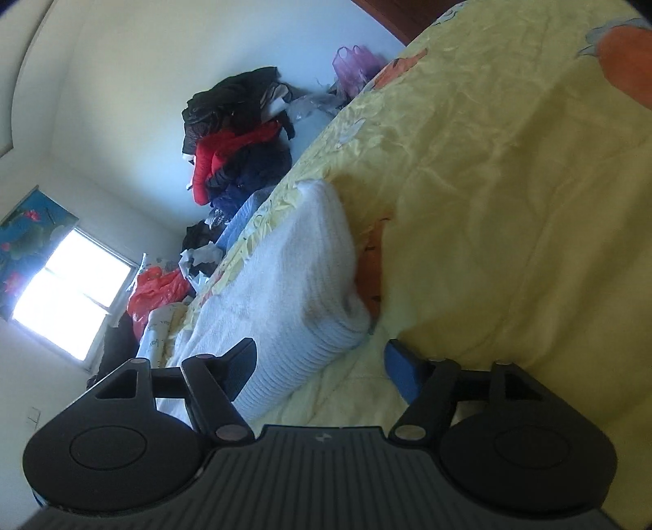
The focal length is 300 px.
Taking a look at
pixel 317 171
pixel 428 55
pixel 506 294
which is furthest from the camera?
pixel 317 171

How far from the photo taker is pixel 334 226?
0.234 meters

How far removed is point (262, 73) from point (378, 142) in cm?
194.1

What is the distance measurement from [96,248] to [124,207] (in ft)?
1.871

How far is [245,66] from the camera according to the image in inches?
67.76

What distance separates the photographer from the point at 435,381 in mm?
79

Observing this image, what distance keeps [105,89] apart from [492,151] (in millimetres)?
2894

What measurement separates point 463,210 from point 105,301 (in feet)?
8.729

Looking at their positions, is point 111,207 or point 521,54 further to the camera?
point 111,207

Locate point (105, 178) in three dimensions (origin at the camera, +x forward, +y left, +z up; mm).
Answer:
(2336, 2157, 940)

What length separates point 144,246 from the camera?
8.205 feet

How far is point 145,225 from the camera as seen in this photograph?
8.576 feet

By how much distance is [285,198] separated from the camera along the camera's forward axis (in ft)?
1.575

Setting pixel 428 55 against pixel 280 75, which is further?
pixel 280 75

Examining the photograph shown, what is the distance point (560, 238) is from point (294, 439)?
0.120 meters

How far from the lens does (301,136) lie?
1597 mm

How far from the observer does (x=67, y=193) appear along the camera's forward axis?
6.883 ft

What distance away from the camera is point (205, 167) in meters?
1.577

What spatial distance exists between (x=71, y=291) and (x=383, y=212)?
264.6cm

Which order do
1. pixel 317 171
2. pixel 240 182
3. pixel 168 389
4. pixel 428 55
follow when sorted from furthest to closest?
pixel 240 182 > pixel 317 171 > pixel 428 55 > pixel 168 389

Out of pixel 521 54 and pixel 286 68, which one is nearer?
pixel 521 54

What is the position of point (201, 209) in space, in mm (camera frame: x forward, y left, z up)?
(2613, 1118, 588)

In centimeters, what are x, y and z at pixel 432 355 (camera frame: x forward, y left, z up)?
(12.6, -5.0, -3.7)
